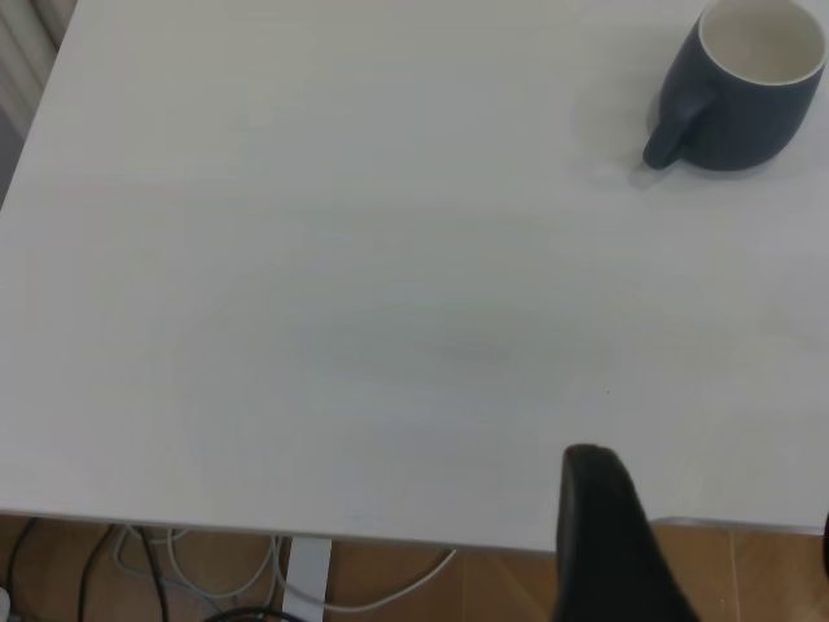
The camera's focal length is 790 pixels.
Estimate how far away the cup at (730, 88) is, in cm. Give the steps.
True span ≈ 8.6 cm
Edge pixels: (672, 65), (803, 117)
Span in pixels = √((803 - 672)² + (117 - 65)²) = 141 px
Distance = focal length × true span / span in pixels = 790 × 8.6 / 141 = 48.2 cm
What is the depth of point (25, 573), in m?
1.224
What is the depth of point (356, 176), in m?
0.544
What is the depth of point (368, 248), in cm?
51.9
